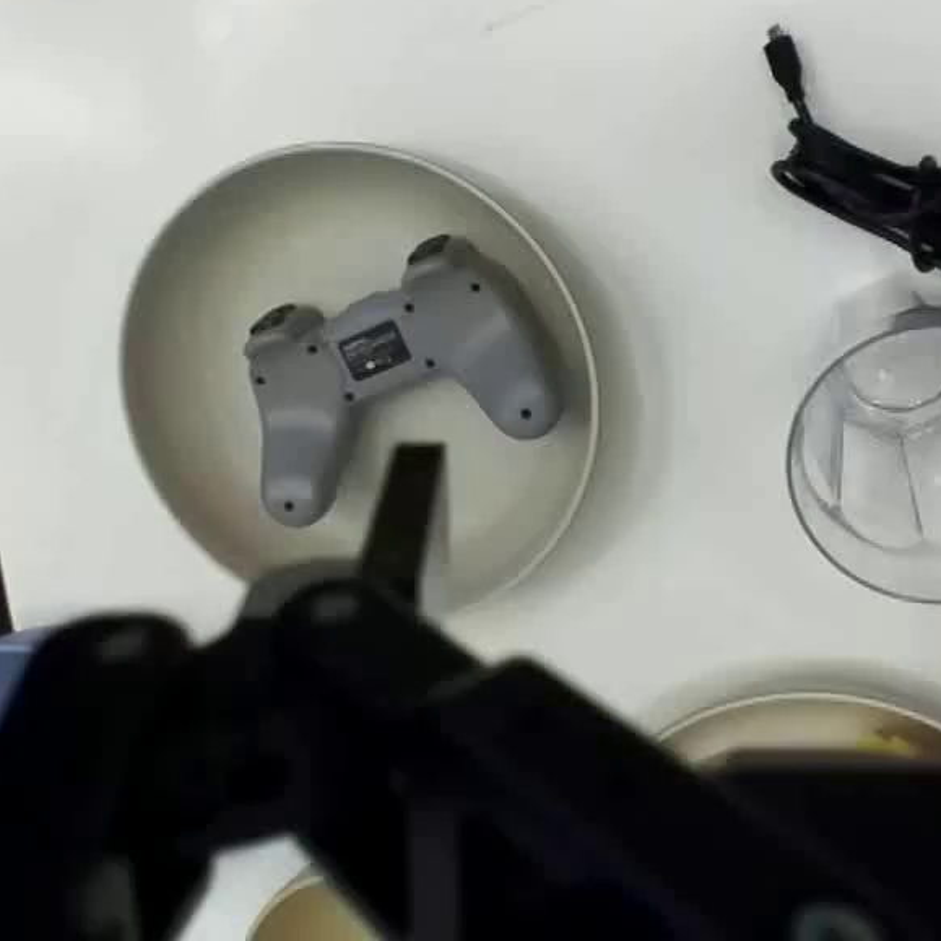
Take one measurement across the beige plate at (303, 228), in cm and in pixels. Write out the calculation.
Actual size ≈ 21.5 cm
Edges: (125, 333), (595, 407)
Size in the image = sqrt((595 - 125)^2 + (407 - 333)^2) = 476 px
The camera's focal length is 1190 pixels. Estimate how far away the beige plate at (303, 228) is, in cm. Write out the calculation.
Depth = focal length * actual size / size in the image = 1190 * 21.5 / 476 = 53.8 cm
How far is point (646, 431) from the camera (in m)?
0.55
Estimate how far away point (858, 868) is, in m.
0.08
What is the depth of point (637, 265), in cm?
53.2
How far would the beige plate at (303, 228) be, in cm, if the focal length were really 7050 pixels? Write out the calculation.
Depth = focal length * actual size / size in the image = 7050 * 21.5 / 476 = 318.4 cm
